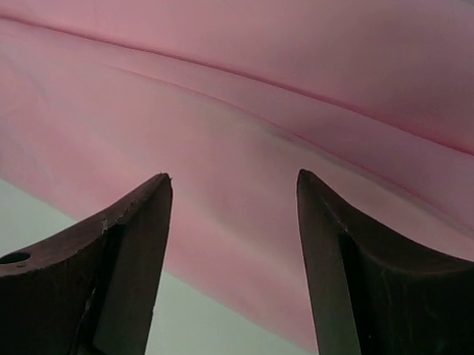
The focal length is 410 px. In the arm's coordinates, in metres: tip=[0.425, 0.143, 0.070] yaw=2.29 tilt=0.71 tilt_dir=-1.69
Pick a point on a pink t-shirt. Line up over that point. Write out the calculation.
Pink t-shirt: at (227, 45)
Going straight down, the gripper lands at: (278, 145)
Error right in the image ≈ -0.024 m
Error up in the image ≈ 0.042 m
Image right, in the arm's axes = (cos(yaw), sin(yaw)) = (cos(2.29), sin(2.29)) = (-0.659, 0.752)
Image up, in the arm's axes = (-sin(yaw), cos(yaw)) = (-0.752, -0.659)
Move = error right * image right + error up * image up = -0.024 * (-0.659, 0.752) + 0.042 * (-0.752, -0.659) = (-0.016, -0.046) m
Goal = tip + move = (0.425, 0.143) + (-0.016, -0.046) = (0.409, 0.097) m
Distance to move = sqrt((-0.016)^2 + (-0.046)^2) = 0.049 m
Lined up before the move (within 0.02 m)? 0.049 >= 0.02, so no
